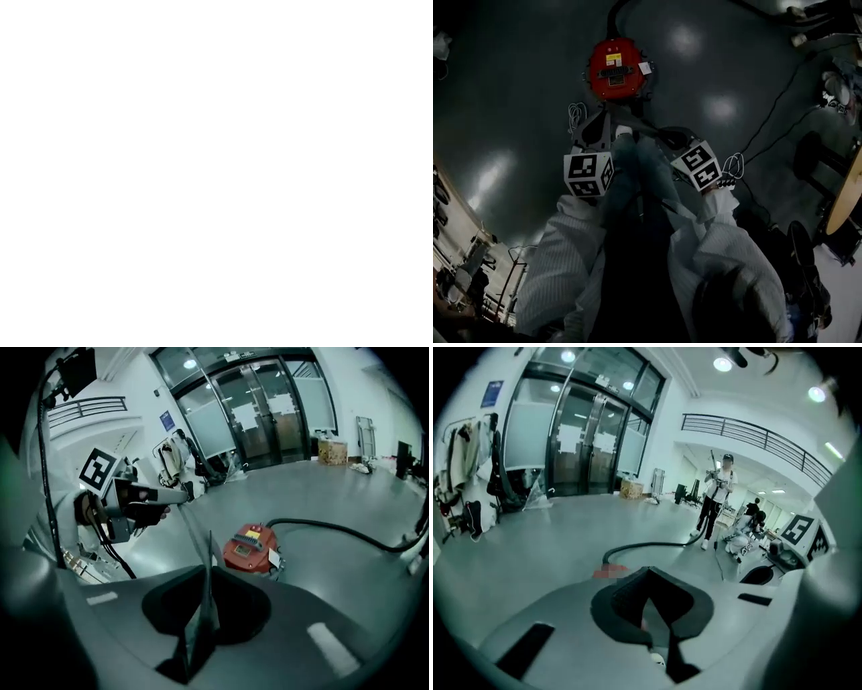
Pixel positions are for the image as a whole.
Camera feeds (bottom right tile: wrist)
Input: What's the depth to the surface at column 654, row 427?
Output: 256.3 centimetres
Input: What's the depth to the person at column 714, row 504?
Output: 142.7 centimetres
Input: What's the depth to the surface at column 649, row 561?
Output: 102.2 centimetres
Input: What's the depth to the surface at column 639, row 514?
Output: 209.8 centimetres
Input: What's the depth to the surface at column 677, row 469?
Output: 469.4 centimetres
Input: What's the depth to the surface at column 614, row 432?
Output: 200.9 centimetres
